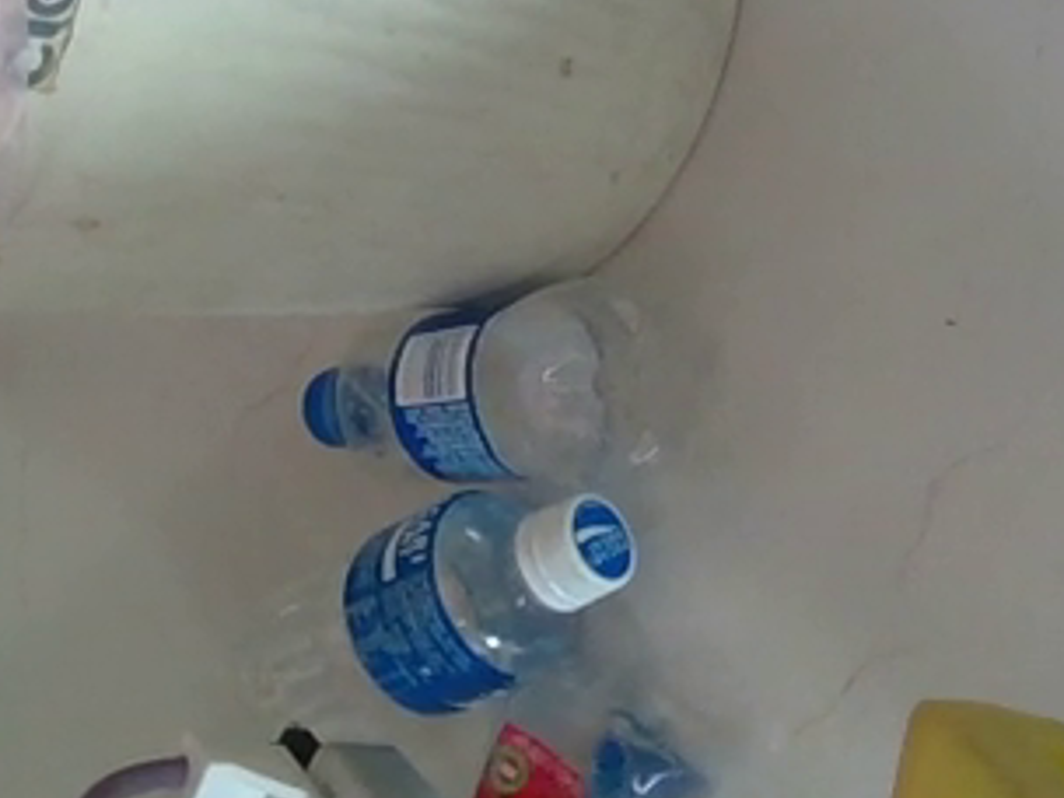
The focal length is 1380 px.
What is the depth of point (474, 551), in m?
0.42
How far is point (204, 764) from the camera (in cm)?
34.4
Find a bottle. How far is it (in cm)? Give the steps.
Pixel: (523, 390)
Opposite edges: (459, 308), (493, 480)
Apparent size = sqrt((493 - 459)^2 + (480 - 308)^2) = 175 px
Physical size: about 5.5 cm
Depth = focal length * physical size / apparent size = 1380 * 5.5 / 175 = 43.4 cm
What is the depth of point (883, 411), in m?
0.38
